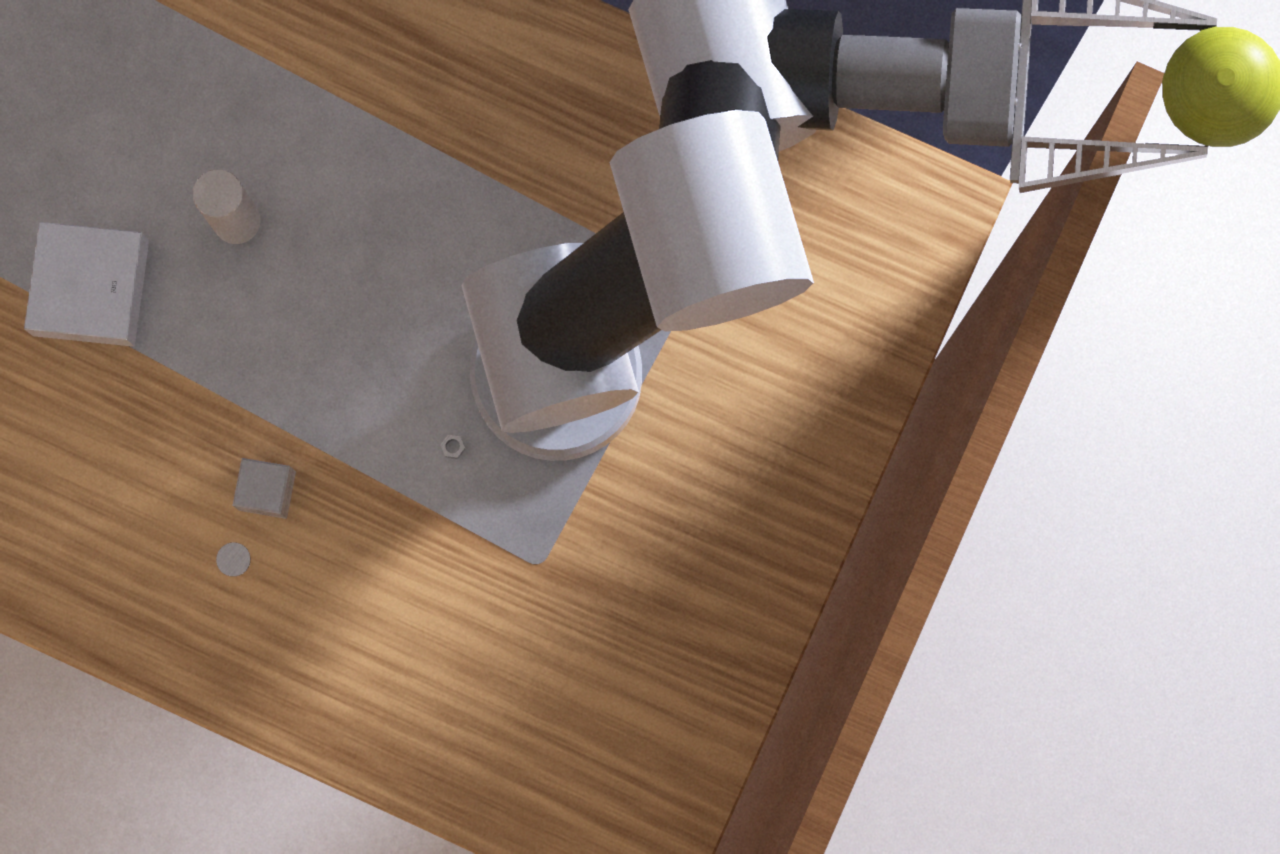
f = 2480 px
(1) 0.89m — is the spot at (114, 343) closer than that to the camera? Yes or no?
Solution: no
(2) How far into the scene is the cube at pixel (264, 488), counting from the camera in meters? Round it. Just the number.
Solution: 1.8
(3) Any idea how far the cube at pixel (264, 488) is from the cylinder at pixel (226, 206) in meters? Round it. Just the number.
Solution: 0.2
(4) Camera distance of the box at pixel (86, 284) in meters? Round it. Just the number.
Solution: 1.8
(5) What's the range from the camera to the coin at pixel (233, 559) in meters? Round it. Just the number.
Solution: 1.8
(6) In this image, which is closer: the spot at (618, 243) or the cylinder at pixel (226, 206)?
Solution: spot at (618, 243)
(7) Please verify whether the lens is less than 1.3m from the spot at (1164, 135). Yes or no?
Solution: no
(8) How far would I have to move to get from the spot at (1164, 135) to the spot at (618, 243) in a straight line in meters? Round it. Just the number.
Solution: 1.4
